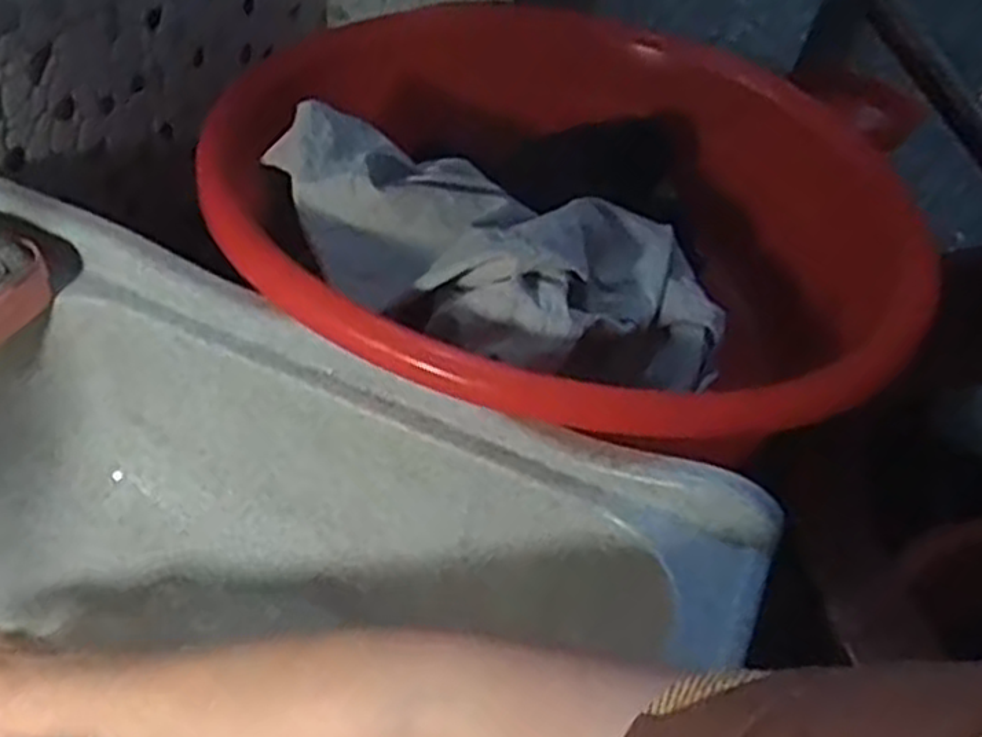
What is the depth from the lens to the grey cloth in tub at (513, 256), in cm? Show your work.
Opposite edges: (262, 163), (726, 315)
Real span across the view ≈ 35.2 cm
Apparent span = √((726 − 262)² + (315 − 163)²) = 488 px
Focal length ≈ 960 px
Distance = focal length × real span ÷ apparent span = 960 × 35.2 ÷ 488 = 69.2 cm
